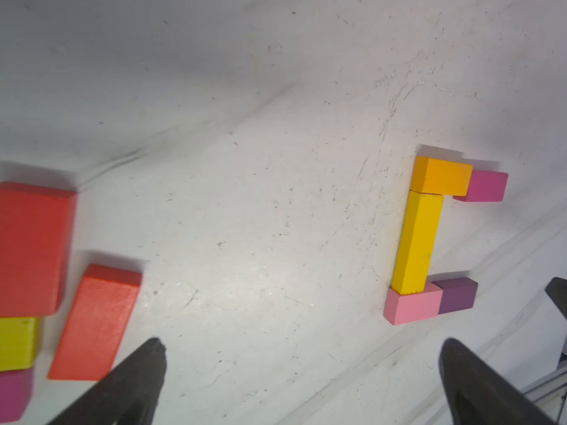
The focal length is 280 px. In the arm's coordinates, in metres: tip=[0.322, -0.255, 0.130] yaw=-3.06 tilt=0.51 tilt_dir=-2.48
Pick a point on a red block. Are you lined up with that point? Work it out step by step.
Red block: pixel (29, 217)
Where the gripper would land: (238, 245)
Offset right in the picture ≈ -0.101 m
Offset up in the picture ≈ 0.034 m
Picture right, in the arm's axes = (cos(yaw), sin(yaw)) = (cos(-3.06), sin(-3.06)) = (-0.997, -0.082)
Picture up, in the arm's axes = (-sin(yaw), cos(yaw)) = (0.082, -0.997)
Move = offset right · picture right + offset up · picture up = -0.101 · (-0.997, -0.082) + 0.034 · (0.082, -0.997) = (0.103, -0.026) m
New position = tip + move = (0.322, -0.255) + (0.103, -0.026) = (0.425, -0.281) m
Distance to move = √(0.103² + (-0.026)²) = 0.106 m
Lined up (within 0.02 m)? 0.106 ≥ 0.02, so no
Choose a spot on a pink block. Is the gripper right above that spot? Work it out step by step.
Pink block: pixel (408, 308)
Where the gripper would land: (238, 245)
Offset right in the picture ≈ 0.155 m
Offset up in the picture ≈ -0.080 m
Picture right, in the arm's axes = (cos(yaw), sin(yaw)) = (cos(-3.06), sin(-3.06)) = (-0.997, -0.082)
Picture up, in the arm's axes = (-sin(yaw), cos(yaw)) = (0.082, -0.997)
Move = offset right · picture right + offset up · picture up = 0.155 · (-0.997, -0.082) + (-0.080) · (0.082, -0.997) = (-0.161, 0.067) m
New position = tip + move = (0.322, -0.255) + (-0.161, 0.067) = (0.161, -0.188) m
Distance to move = √((-0.161)² + 0.067²) = 0.174 m
Lined up (within 0.02 m)? 0.174 ≥ 0.02, so no
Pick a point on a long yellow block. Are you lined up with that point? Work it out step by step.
Long yellow block: pixel (425, 205)
Where the gripper would land: (238, 245)
Offset right in the picture ≈ 0.162 m
Offset up in the picture ≈ 0.014 m
Picture right, in the arm's axes = (cos(yaw), sin(yaw)) = (cos(-3.06), sin(-3.06)) = (-0.997, -0.082)
Picture up, in the arm's axes = (-sin(yaw), cos(yaw)) = (0.082, -0.997)
Move = offset right · picture right + offset up · picture up = 0.162 · (-0.997, -0.082) + 0.014 · (0.082, -0.997) = (-0.160, -0.027) m
New position = tip + move = (0.322, -0.255) + (-0.160, -0.027) = (0.162, -0.282) m
Distance to move = √((-0.160)² + (-0.027)²) = 0.162 m
Lined up (within 0.02 m)? 0.162 ≥ 0.02, so no
